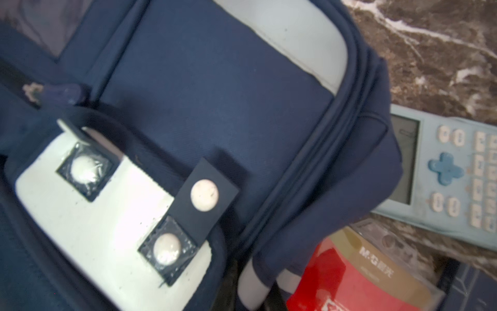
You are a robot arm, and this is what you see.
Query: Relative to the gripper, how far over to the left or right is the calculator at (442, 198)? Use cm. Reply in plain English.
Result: Roughly 14 cm right.
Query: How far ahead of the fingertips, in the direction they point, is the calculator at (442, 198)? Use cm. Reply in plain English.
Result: That'd be 4 cm.
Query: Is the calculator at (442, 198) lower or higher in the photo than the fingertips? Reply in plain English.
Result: The calculator at (442, 198) is higher in the photo.
